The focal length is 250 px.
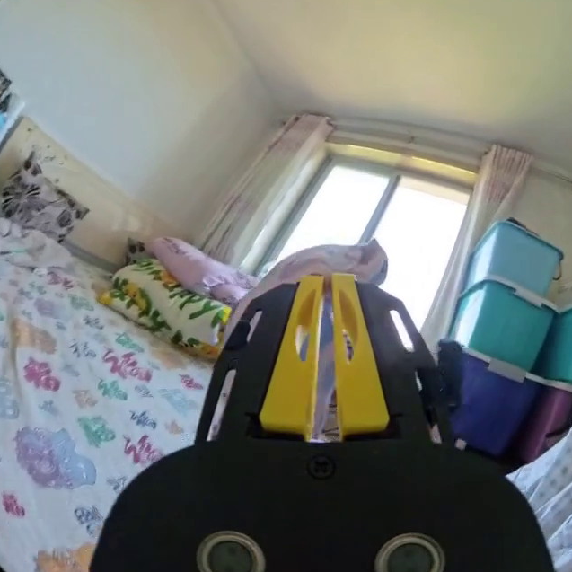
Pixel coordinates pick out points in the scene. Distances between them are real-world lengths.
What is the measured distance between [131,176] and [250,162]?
139.9 cm

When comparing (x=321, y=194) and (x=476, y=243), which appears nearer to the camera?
(x=476, y=243)

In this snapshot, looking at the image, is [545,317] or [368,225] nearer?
[545,317]

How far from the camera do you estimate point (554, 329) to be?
0.67 m

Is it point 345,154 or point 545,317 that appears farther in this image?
point 345,154

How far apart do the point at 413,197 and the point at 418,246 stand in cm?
53.4

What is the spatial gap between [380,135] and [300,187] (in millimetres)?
1027

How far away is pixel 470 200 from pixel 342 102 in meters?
1.71

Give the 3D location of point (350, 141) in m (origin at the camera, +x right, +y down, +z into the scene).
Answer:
(0.649, -1.550, 2.361)

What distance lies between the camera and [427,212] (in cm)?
197.1

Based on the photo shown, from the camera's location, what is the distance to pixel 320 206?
8.367 feet

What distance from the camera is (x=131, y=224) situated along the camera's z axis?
2256 mm

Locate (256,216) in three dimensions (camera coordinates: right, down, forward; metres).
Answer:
(-0.307, -0.678, 2.451)

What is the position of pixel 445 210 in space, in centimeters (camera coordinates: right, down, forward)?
(141.8, -67.4, 188.8)

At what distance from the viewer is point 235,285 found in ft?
6.25

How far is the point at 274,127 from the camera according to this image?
2.94 meters

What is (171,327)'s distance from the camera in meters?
1.61

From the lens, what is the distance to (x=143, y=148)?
6.756ft

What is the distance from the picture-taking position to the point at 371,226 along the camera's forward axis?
2170mm

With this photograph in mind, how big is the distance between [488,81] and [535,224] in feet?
3.94

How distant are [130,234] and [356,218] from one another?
7.351 ft

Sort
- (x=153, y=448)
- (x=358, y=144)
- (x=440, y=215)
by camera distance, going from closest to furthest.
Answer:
(x=153, y=448), (x=440, y=215), (x=358, y=144)

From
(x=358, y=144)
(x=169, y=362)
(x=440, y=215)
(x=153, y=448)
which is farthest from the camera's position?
(x=358, y=144)
